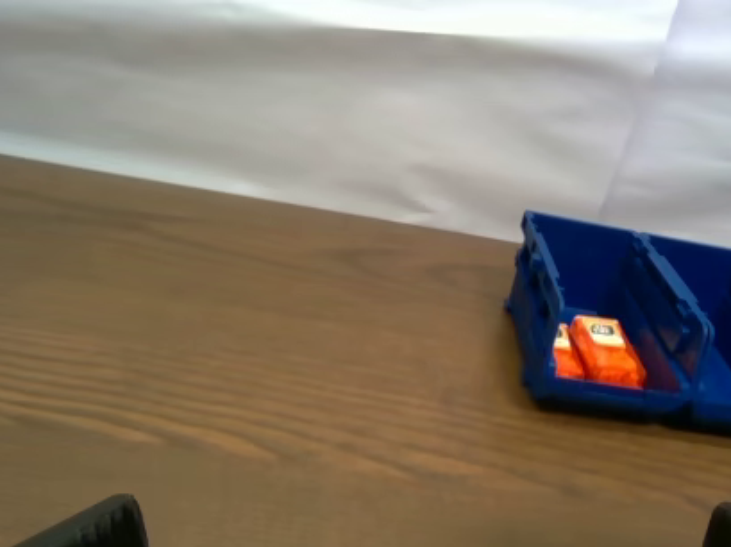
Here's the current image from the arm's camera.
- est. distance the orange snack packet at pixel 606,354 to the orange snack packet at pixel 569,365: 27 millimeters
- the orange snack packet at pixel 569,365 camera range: 404 millimeters
